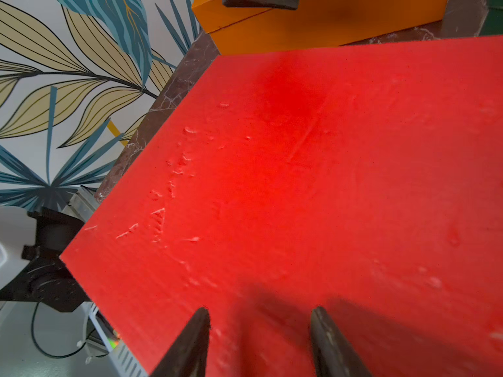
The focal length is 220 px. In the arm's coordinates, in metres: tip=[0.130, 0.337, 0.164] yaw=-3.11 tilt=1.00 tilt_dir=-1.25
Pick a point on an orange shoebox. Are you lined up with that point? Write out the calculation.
Orange shoebox: at (326, 22)
Spot straight below the gripper: (273, 318)
Gap right in the image ≈ 0.057 m
Gap up in the image ≈ 0.355 m
Image right, in the arm's axes = (cos(yaw), sin(yaw)) = (cos(-3.11), sin(-3.11)) = (-1.000, -0.032)
Image up, in the arm's axes = (-sin(yaw), cos(yaw)) = (0.032, -1.000)
Move = gap right × image right + gap up × image up = 0.057 × (-1.000, -0.032) + 0.355 × (0.032, -1.000) = (-0.046, -0.357) m
New position = tip + move = (0.130, 0.337) + (-0.046, -0.357) = (0.084, -0.020) m
Length of the move = √((-0.046)² + (-0.357)²) = 0.360 m
Lined up (within 0.02 m)? 0.360 ≥ 0.02, so no
